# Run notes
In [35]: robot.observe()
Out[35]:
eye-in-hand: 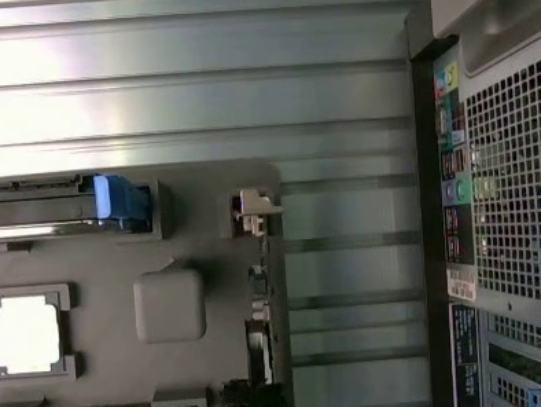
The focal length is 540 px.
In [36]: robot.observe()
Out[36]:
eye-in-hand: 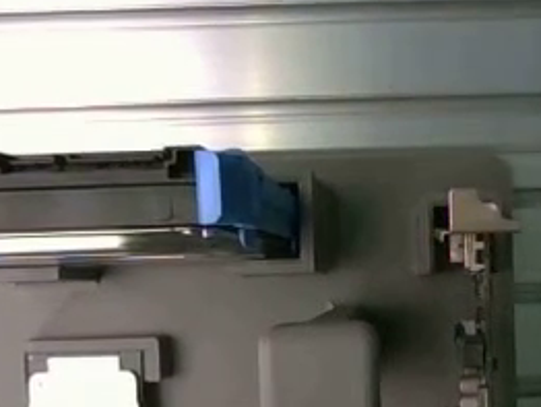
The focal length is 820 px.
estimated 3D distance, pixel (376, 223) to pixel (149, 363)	0.107 m
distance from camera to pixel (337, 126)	0.346 m
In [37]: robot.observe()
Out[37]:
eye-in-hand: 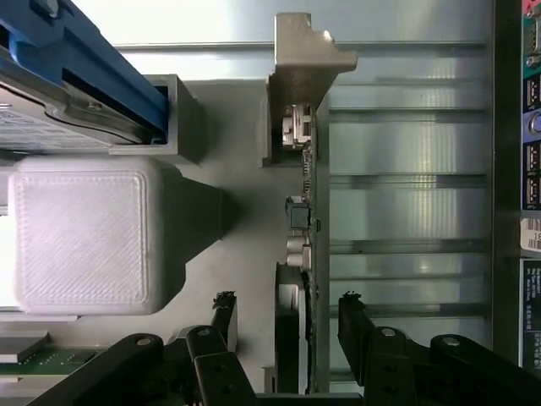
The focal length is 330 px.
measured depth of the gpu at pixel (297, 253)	0.127 m
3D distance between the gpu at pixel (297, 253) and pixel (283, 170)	0.081 m
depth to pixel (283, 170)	0.197 m
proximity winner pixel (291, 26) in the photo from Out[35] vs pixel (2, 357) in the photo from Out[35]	Pixel (2, 357) in the photo from Out[35]
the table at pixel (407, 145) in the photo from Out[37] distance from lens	0.199 m
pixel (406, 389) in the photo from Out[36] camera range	0.328 m
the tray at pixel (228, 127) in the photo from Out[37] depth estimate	0.197 m
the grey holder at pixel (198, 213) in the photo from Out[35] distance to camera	0.364 m
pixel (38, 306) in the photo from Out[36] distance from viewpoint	0.352 m
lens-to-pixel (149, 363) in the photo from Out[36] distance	0.332 m
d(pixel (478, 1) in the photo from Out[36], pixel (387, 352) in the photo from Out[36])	0.151 m
